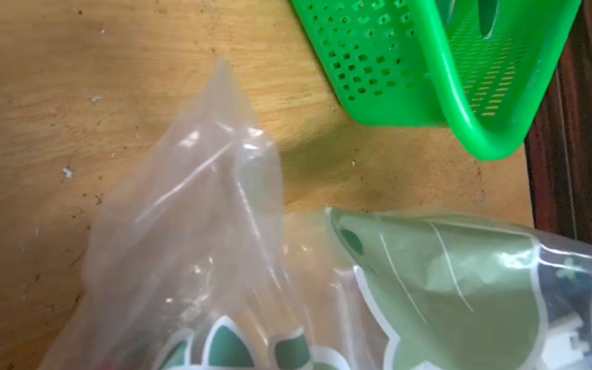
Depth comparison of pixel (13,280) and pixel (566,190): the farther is pixel (566,190).
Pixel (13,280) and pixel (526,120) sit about 28.3 cm from each other.
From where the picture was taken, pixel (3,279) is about 14.2 cm away.
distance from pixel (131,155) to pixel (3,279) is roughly 6.8 cm
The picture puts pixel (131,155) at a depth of 18.0 cm.
